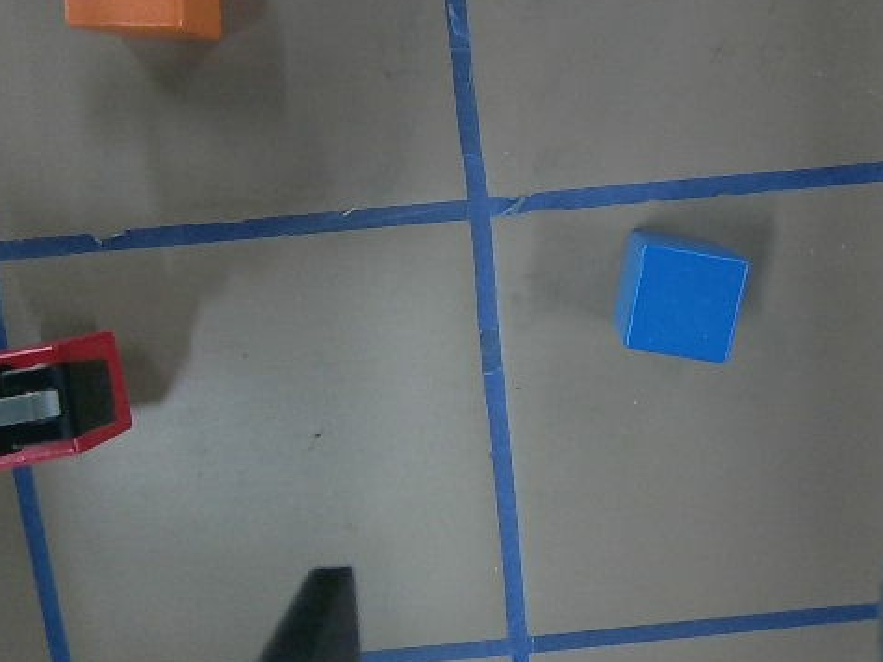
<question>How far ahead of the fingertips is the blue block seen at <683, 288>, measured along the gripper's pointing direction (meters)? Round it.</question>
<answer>To be level with the blue block seen at <683, 288>, the gripper must still advance 0.23 meters.</answer>
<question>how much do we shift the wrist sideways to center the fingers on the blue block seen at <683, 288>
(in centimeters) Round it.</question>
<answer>The side-to-side move that centers the gripper on the blue block seen at <683, 288> is 5 centimeters right.</answer>
